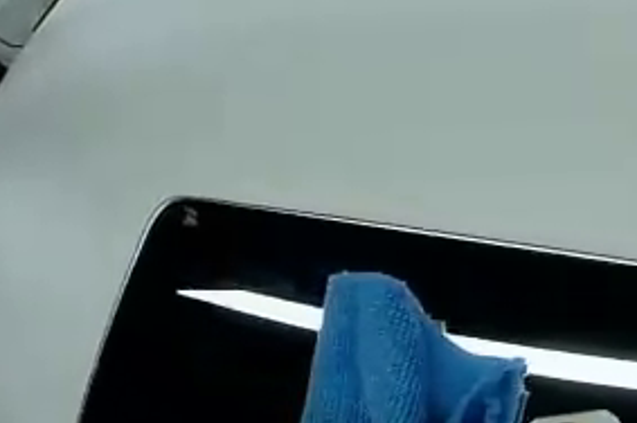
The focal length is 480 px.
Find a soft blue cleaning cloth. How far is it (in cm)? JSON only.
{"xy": [399, 388], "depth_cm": 11.0}
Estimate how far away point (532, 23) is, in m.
0.193
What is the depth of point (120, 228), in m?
0.237
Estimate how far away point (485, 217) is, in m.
0.159
